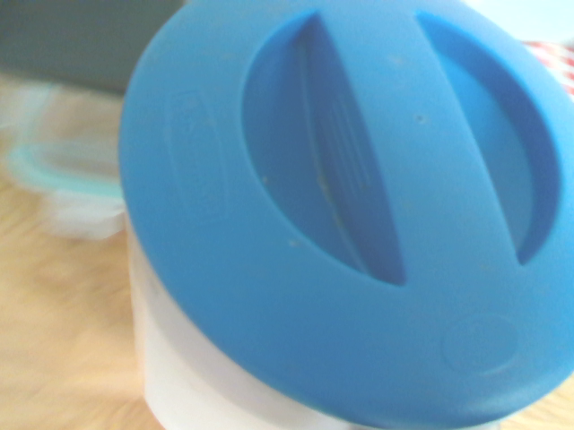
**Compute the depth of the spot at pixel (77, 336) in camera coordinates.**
The spot at pixel (77, 336) is at a depth of 39.7 cm.

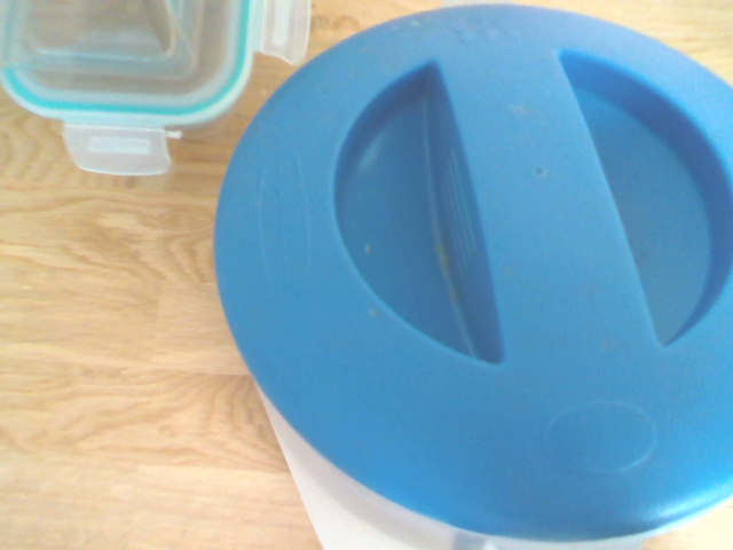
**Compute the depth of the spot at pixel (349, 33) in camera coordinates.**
The spot at pixel (349, 33) is at a depth of 42.5 cm.

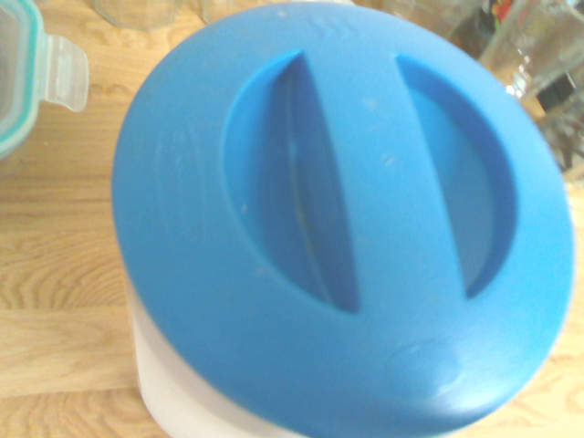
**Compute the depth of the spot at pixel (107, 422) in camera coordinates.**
The spot at pixel (107, 422) is at a depth of 32.5 cm.

